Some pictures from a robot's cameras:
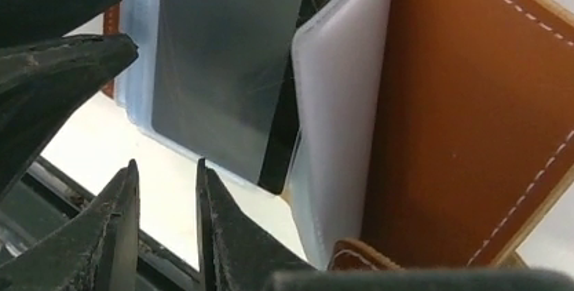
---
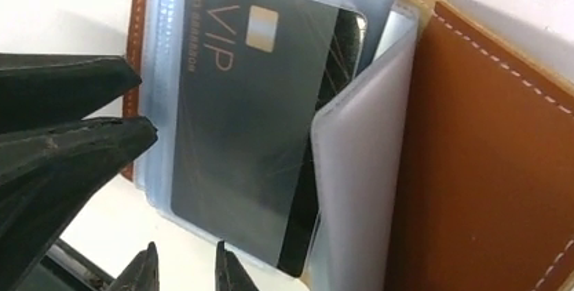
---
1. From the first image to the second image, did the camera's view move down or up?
up
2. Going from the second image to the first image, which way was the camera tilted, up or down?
down
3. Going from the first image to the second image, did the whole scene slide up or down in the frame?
down
